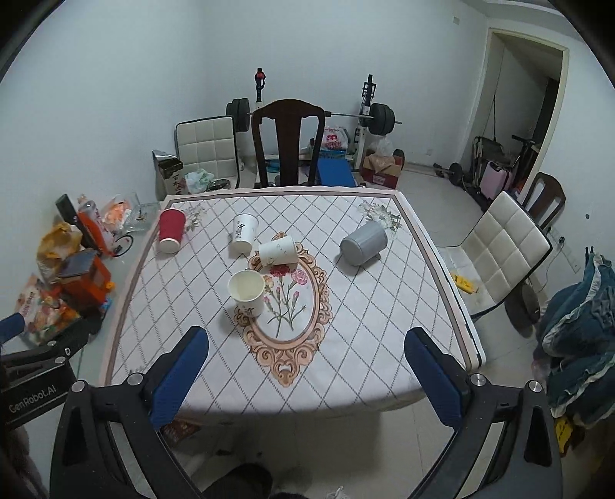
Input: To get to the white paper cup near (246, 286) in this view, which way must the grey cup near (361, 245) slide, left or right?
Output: left
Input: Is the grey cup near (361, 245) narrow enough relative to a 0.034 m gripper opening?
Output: No.
